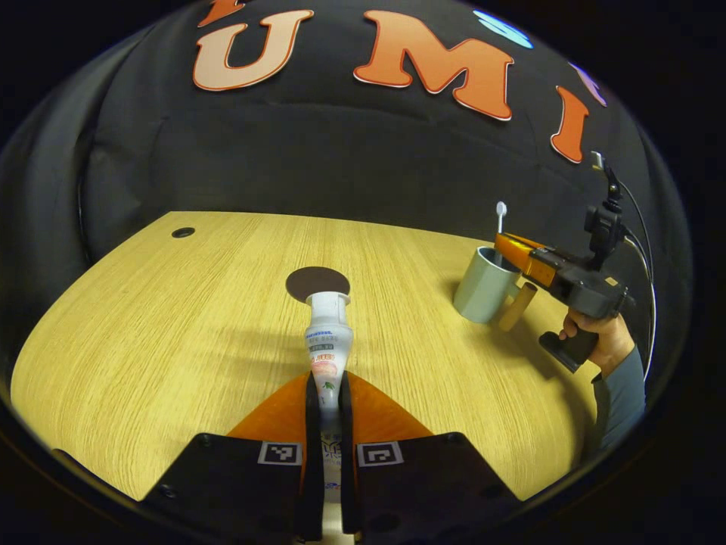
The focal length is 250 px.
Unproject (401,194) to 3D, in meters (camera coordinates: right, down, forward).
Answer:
(0.112, -0.246, 0.645)

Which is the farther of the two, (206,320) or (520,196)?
(520,196)

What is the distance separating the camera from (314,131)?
52.0cm

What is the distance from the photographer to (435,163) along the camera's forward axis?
1.970 ft

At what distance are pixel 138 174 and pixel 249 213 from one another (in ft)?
1.410

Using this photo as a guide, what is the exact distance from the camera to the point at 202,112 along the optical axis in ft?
1.366

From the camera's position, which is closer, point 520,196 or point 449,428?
point 449,428

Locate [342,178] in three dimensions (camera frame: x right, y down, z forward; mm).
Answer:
(-49, -287, 604)

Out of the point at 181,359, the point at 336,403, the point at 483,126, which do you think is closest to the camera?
the point at 336,403

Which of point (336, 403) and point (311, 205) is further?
point (311, 205)

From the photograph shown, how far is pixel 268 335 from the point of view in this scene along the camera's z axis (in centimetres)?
26.6

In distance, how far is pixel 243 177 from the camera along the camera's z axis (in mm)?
564

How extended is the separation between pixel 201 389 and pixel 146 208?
2.467ft

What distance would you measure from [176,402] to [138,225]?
0.724 metres

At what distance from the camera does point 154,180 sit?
49.6 centimetres

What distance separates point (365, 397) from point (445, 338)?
25.9cm

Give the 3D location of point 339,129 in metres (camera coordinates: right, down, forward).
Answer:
(-0.045, -0.420, 0.526)

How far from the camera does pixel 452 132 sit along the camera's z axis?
544mm

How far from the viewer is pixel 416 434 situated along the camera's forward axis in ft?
0.242

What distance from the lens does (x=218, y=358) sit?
21.7 centimetres

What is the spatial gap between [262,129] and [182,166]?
277 mm

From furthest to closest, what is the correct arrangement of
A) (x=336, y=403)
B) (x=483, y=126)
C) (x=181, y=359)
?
(x=483, y=126)
(x=181, y=359)
(x=336, y=403)

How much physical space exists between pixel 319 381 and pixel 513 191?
855 mm
